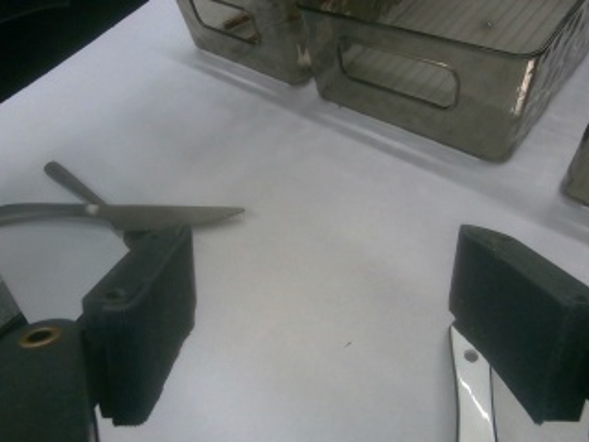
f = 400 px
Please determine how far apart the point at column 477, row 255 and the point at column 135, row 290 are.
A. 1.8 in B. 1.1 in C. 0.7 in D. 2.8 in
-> D
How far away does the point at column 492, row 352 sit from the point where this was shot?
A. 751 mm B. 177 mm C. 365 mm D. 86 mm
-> D
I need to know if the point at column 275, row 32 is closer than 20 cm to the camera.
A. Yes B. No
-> B
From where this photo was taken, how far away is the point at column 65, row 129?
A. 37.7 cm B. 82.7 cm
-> A
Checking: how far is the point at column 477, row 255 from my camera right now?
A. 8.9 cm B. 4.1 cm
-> A
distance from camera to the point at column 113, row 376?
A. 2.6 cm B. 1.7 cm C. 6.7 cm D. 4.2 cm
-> C
